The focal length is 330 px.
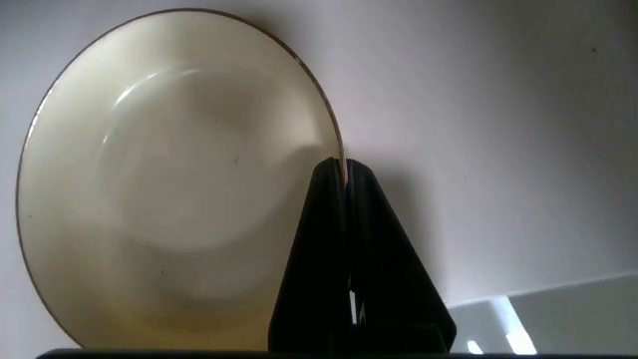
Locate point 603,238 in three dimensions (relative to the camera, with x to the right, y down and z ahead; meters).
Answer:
(0.129, 0.027, 0.147)

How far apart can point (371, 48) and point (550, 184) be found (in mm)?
113

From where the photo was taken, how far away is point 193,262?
17.7 centimetres

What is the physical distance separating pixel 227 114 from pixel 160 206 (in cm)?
6.3

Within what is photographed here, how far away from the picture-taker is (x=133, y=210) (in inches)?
7.07

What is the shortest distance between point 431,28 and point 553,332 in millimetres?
162

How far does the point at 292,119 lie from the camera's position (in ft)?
0.534

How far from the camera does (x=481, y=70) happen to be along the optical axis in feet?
0.541

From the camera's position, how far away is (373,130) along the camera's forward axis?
0.578 ft

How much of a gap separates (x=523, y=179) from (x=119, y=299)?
0.695 ft

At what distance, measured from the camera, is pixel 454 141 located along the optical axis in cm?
16.6

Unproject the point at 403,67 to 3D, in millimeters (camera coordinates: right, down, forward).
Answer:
(45, -60, 176)

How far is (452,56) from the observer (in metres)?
0.169

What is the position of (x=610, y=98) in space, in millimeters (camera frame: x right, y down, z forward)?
(134, -37, 149)

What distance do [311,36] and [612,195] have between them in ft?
0.554

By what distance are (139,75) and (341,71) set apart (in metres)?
0.109

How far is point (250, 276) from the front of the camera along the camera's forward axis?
0.172m

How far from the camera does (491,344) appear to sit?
159 mm
